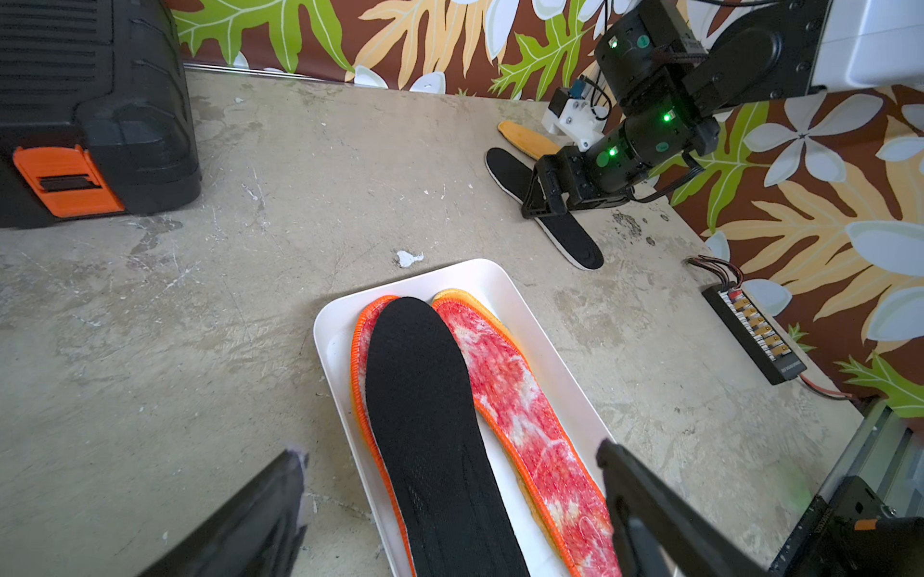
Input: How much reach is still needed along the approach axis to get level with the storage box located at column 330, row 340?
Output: around 15.0 centimetres
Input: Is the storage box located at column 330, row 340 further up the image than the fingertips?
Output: yes
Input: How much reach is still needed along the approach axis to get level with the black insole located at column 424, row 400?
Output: around 11.7 centimetres
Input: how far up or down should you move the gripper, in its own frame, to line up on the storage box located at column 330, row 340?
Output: down by 6.7 centimetres
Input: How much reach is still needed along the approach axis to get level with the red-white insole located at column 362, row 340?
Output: around 15.1 centimetres
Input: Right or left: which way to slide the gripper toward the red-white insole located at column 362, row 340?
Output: left
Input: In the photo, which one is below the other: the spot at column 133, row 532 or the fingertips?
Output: the spot at column 133, row 532
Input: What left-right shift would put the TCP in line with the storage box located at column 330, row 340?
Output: left by 10.2 centimetres
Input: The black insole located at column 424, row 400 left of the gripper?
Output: yes
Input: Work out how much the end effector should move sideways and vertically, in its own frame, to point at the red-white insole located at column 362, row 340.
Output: left by 7.8 centimetres, down by 6.8 centimetres
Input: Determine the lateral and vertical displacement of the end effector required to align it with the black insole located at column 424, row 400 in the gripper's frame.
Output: left by 2.6 centimetres, down by 9.5 centimetres
